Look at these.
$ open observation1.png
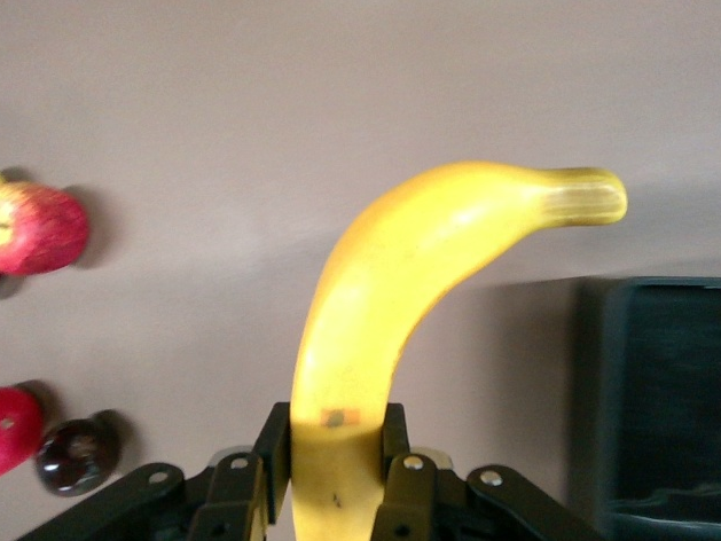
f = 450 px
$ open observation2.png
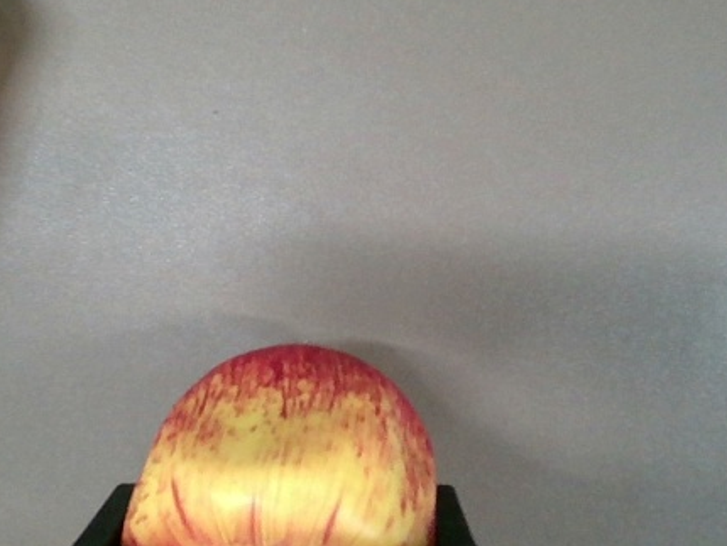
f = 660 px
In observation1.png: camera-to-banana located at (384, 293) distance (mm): 132
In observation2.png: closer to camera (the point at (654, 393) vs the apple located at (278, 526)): apple located at (278, 526)
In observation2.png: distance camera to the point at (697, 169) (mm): 191
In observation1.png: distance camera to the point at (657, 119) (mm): 291
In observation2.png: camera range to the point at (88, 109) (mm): 190
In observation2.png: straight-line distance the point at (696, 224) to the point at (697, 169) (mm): 15
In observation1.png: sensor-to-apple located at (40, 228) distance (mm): 327
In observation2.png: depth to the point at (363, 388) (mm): 132
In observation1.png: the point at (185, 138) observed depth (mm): 358
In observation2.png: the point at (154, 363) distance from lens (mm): 193
